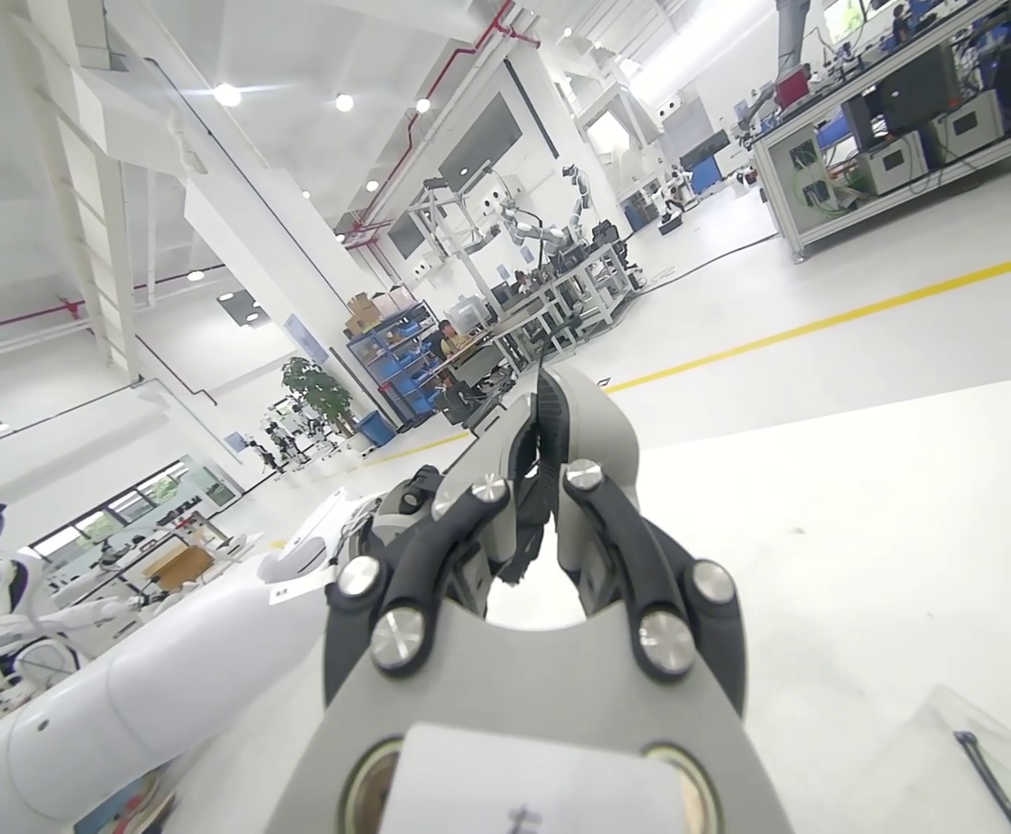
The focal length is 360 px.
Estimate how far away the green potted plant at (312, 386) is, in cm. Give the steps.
Actual span ≈ 111.0 cm
Edges: (284, 366), (352, 414)
Span in pixels = √((352 − 284)² + (414 − 366)²) = 83 px
Depth = focal length × actual span ÷ span in pixels = 360 × 111.0 ÷ 83 = 481.4 cm
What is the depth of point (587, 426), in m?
0.10
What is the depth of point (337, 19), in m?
4.64
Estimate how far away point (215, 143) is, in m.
4.23
